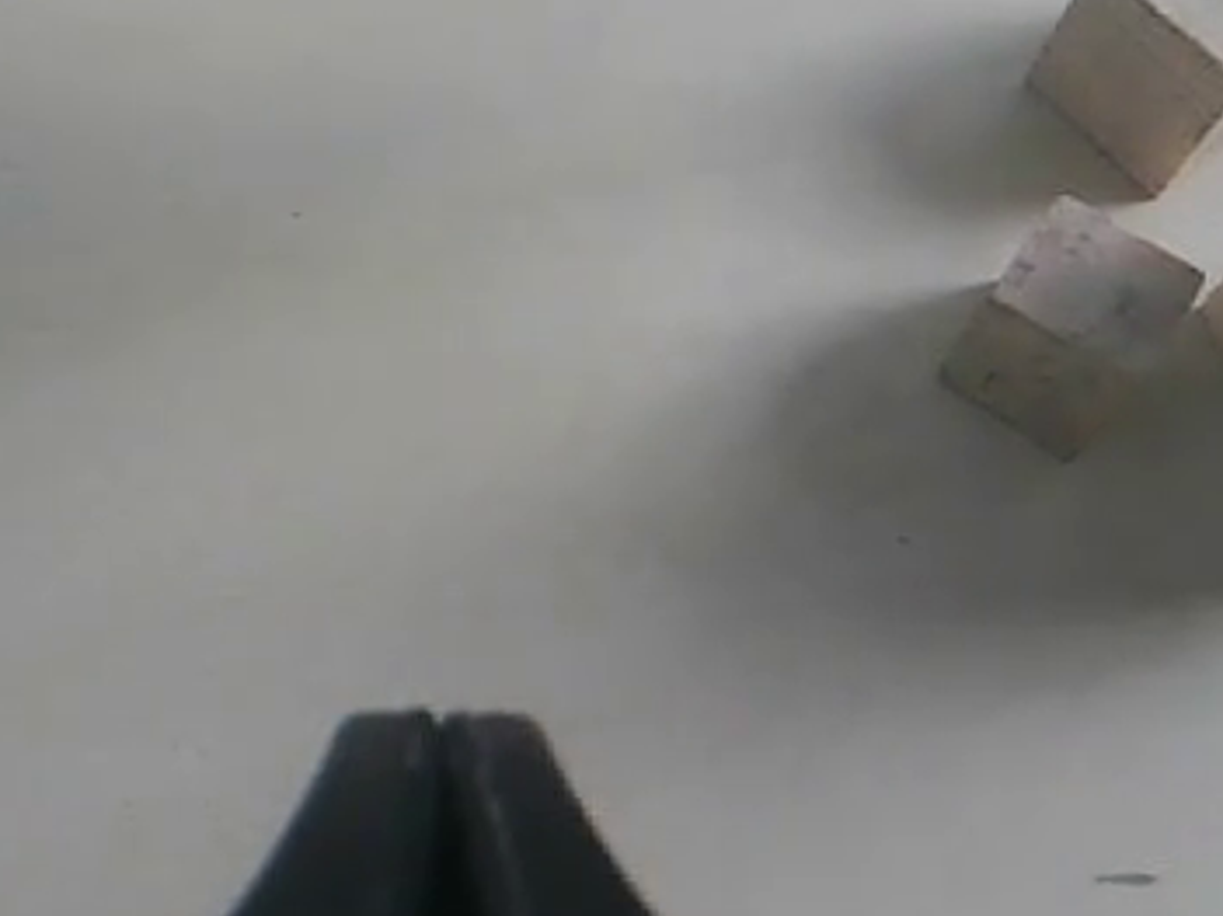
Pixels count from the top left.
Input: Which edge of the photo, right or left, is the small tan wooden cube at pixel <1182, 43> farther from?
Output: left
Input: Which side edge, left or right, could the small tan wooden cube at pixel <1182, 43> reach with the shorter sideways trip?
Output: right
